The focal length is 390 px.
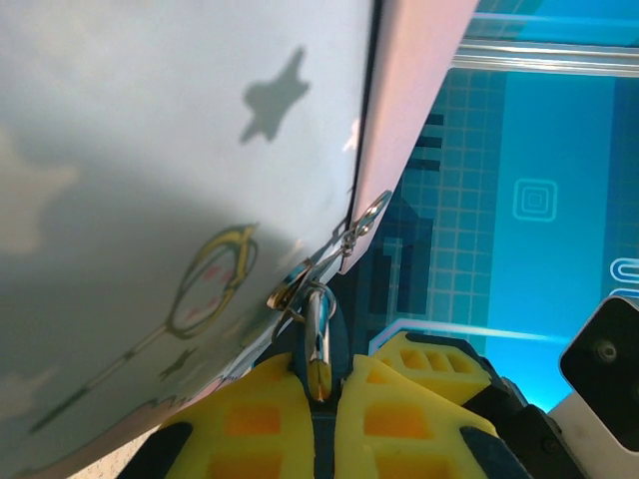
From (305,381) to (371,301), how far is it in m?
0.648

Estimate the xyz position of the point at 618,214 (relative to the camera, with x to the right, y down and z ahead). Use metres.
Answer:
(0.530, -0.044, 0.681)

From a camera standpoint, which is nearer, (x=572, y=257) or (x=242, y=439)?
(x=242, y=439)

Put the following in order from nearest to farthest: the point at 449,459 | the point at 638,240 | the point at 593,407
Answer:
the point at 449,459 < the point at 593,407 < the point at 638,240

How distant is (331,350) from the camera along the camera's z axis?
8.0cm

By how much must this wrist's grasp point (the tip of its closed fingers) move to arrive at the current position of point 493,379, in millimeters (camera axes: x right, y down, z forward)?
(74, 26, 73)

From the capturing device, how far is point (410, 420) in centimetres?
6.6

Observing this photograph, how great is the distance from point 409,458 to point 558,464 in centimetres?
12.8

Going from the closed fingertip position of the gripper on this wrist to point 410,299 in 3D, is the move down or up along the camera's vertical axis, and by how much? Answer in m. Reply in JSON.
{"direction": "down", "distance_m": 0.076}

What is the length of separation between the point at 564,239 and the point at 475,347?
249mm

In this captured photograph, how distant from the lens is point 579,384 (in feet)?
0.500

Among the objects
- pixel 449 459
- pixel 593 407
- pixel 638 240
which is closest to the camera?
pixel 449 459

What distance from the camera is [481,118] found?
2.334ft

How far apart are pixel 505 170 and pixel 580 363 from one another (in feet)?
2.044

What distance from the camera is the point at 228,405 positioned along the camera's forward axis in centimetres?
6.8

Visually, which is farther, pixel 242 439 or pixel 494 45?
pixel 494 45

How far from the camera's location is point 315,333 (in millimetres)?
77

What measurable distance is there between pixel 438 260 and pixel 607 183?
32.9cm

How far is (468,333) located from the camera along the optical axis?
69.3 cm

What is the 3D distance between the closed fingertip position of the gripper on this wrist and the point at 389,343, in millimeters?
79

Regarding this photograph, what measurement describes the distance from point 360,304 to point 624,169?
0.528m

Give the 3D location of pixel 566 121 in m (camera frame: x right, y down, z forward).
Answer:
(0.448, -0.213, 0.697)

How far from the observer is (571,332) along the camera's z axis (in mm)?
676

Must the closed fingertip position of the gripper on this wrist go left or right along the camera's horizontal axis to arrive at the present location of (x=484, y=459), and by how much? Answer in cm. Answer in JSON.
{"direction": "right", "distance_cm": 2.2}

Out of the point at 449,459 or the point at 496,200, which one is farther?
the point at 496,200

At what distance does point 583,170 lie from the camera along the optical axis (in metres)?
0.691

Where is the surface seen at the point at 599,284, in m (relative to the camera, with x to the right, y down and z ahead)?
(0.493, 0.081, 0.676)
